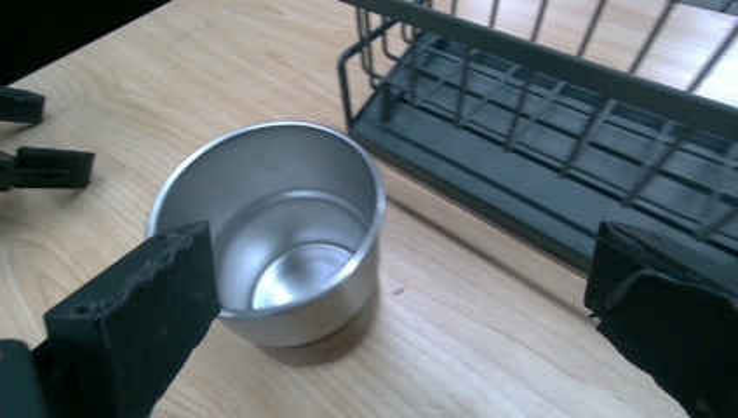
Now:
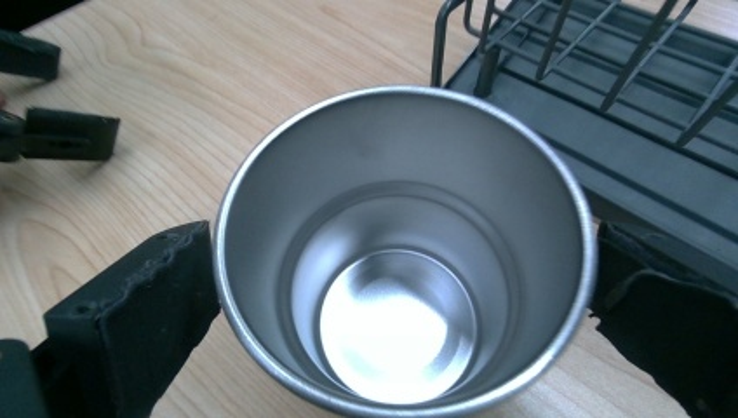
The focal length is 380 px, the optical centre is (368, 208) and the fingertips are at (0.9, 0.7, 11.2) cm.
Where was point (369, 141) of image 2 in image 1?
[269, 161]
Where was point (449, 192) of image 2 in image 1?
[339, 196]
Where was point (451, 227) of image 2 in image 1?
[346, 222]
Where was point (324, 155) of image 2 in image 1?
[236, 171]
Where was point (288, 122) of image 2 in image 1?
[204, 150]
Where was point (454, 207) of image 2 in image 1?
[344, 207]
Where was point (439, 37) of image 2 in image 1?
[341, 79]
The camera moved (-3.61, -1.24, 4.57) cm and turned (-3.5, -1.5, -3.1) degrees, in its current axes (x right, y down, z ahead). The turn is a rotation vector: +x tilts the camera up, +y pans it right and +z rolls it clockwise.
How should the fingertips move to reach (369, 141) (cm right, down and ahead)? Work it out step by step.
In image 1: (269, 161)
Lens distortion: small
With the camera's turn undone = (269, 161) rotated by (3.5, 1.5, 3.1) degrees = (282, 133)
Shift in x = 282 - 369 = -87 px
Pixels from centre = 282 - 368 = -86 px
Depth = (focal length * move right - pixels from centre * move ahead) / shift = (380 * (-3.61) - (-86) * 4.57) / (-87) = (-1371.8 - (-393.02)) / (-87) = -978.78 / (-87) = 11.3 cm
Right of the camera = (x - centre x) * depth / focal length = (369 - 368) * 11.3 / 380 = 0.0 cm
Down from the camera = (y - centre y) * depth / focal length = (141 - 208) * 11.3 / 380 = -2.0 cm
From the fingertips = (right, down, depth) - fingertips = (0.0, -2.0, 11.3) - (0.9, 0.7, 11.2) = (-0.9, -2.7, 0.1) cm
Between the fingers? no
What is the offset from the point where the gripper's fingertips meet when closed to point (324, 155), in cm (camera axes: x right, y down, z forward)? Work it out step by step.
In image 1: (236, 171)
Lens distortion: small
With the camera's turn undone = (236, 171) rotated by (3.5, 1.5, 3.1) degrees = (249, 141)
Shift in x = 249 - 324 = -75 px
Pixels from centre = 249 - 368 = -119 px
Depth = (focal length * move right - pixels from centre * move ahead) / shift = (380 * (-3.61) - (-119) * 4.57) / (-75) = (-1371.8 - (-543.83)) / (-75) = -827.97 / (-75) = 11.0 cm
Right of the camera = (x - centre x) * depth / focal length = (324 - 368) * 11.0 / 380 = -1.3 cm
Down from the camera = (y - centre y) * depth / focal length = (155 - 208) * 11.0 / 380 = -1.5 cm
From the fingertips = (right, down, depth) - fingertips = (-1.3, -1.5, 11.0) - (0.9, 0.7, 11.2) = (-2.2, -2.2, -0.2) cm
Between the fingers? no
